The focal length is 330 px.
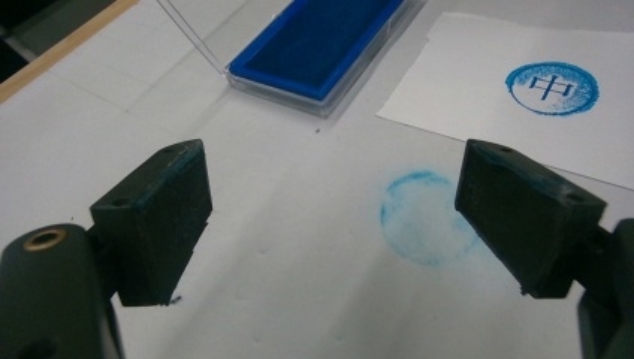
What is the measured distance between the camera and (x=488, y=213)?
0.087 m

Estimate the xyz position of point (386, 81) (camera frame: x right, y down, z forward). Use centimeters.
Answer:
(4.5, -6.4, 21.2)

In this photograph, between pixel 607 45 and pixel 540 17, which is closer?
pixel 607 45

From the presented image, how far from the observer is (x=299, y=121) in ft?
0.685

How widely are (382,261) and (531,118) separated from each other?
0.112 meters

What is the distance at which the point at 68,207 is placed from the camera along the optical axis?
21.4cm

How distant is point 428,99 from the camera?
0.641 ft

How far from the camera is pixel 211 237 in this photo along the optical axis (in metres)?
0.176

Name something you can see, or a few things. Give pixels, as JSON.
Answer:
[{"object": "opened clear case", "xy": [322, 41]}]

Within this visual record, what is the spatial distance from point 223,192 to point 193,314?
0.224 ft

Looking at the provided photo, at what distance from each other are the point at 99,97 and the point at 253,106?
0.154 m

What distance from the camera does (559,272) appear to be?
70mm

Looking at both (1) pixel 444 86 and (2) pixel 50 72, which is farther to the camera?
(2) pixel 50 72

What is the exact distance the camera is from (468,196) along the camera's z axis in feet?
0.312

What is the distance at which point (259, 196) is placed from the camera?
18.4cm

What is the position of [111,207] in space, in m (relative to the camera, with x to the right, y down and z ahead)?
(-0.041, 0.005, 0.065)

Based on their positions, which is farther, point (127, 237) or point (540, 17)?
point (540, 17)

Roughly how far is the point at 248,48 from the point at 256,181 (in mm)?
109
